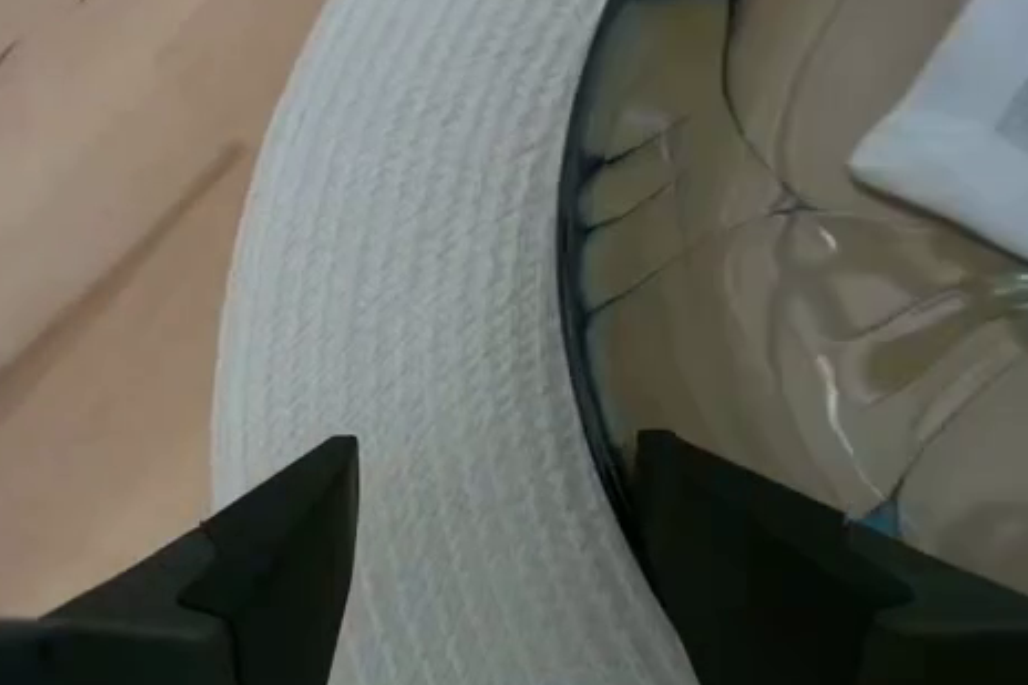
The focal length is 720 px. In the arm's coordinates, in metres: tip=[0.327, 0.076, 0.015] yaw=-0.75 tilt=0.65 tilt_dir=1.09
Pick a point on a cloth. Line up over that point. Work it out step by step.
Cloth: at (1026, 176)
Spot straight below the gripper: (514, 476)
Offset right in the picture ~ 0.083 m
Offset up in the picture ~ 0.043 m
Picture right, in the arm's axes = (cos(yaw), sin(yaw)) = (cos(-0.75), sin(-0.75)) = (0.732, -0.682)
Picture up, in the arm's axes = (-sin(yaw), cos(yaw)) = (0.682, 0.732)
Move = offset right * picture right + offset up * picture up = 0.083 * (0.732, -0.682) + 0.043 * (0.682, 0.732) = (0.090, -0.025) m
Goal = tip + move = (0.327, 0.076) + (0.090, -0.025) = (0.417, 0.051) m
Length of the move = sqrt(0.090**2 + (-0.025)**2) = 0.093 m
Lined up to begin with (within 0.02 m)? 0.093 >= 0.02, so no
